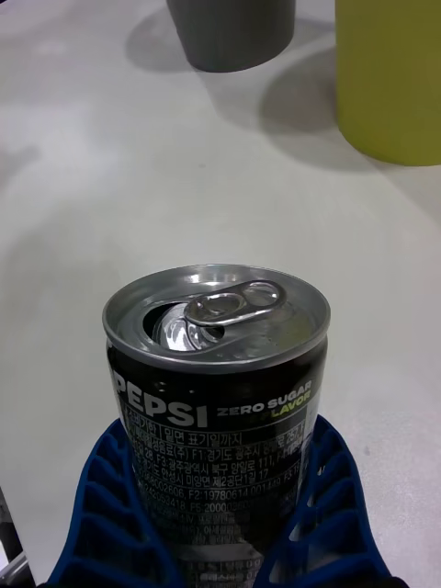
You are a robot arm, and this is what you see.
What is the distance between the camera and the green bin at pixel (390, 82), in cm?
About 28.1 centimeters
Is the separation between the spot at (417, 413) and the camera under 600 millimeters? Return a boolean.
True
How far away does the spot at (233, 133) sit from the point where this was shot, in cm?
About 40.9 centimeters
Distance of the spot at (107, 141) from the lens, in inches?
About 17.8 inches
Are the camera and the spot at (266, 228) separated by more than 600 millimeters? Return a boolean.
False
